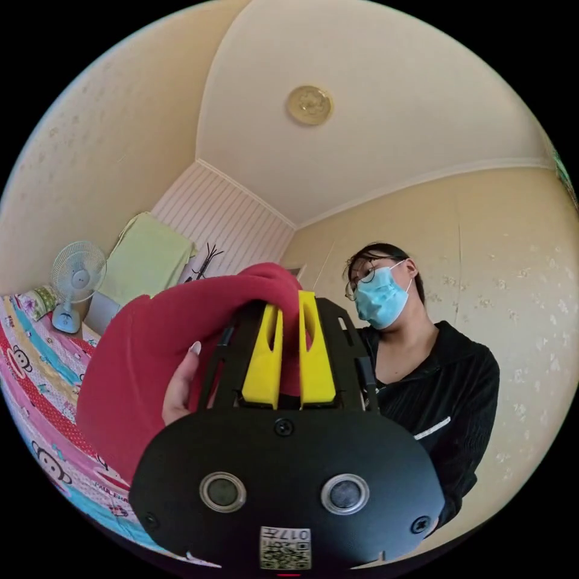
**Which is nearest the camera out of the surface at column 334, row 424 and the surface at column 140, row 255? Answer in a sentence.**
The surface at column 334, row 424 is the nearer one.

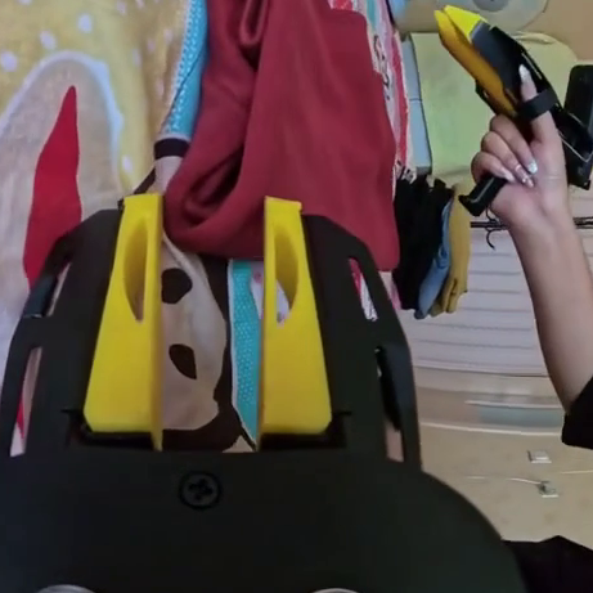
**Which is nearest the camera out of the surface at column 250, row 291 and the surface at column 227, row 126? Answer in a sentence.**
The surface at column 227, row 126 is the nearer one.

